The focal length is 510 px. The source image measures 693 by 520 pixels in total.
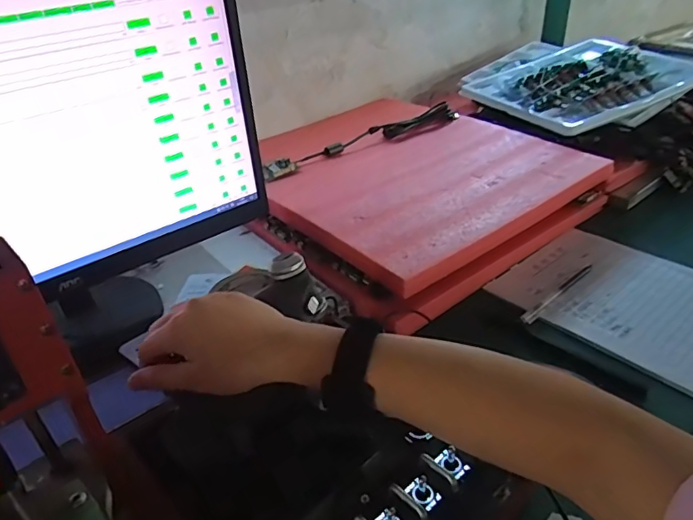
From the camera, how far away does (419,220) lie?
63.3 centimetres

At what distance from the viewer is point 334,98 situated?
3.165 ft

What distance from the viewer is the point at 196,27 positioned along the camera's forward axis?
0.522 meters

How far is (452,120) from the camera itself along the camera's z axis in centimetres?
89.9

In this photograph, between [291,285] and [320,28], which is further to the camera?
[320,28]

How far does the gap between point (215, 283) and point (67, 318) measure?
174 millimetres

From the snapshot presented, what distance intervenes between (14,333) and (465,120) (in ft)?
2.583

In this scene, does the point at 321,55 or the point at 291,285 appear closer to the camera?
the point at 291,285

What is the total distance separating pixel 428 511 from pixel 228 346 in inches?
6.91

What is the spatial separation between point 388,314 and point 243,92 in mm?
301

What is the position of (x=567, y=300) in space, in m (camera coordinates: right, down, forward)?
(0.262, 0.048, 0.608)

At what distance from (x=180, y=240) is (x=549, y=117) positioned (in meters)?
0.611

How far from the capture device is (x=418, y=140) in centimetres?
87.4

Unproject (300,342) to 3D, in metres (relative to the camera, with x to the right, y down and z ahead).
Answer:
(-0.032, 0.056, 0.351)

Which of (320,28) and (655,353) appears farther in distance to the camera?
(320,28)

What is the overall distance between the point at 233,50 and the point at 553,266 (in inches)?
18.59

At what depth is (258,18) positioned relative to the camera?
32.53 inches

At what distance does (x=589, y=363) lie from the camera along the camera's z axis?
0.523 m

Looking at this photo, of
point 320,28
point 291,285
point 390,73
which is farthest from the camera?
point 390,73

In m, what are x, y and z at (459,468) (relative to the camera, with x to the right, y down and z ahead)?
(0.082, 0.151, 0.370)

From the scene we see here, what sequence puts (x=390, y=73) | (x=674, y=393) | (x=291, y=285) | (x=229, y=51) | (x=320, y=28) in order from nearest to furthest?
(x=291, y=285) → (x=674, y=393) → (x=229, y=51) → (x=320, y=28) → (x=390, y=73)

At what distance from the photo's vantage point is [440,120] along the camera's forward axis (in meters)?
0.896

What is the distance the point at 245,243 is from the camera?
28.94 inches
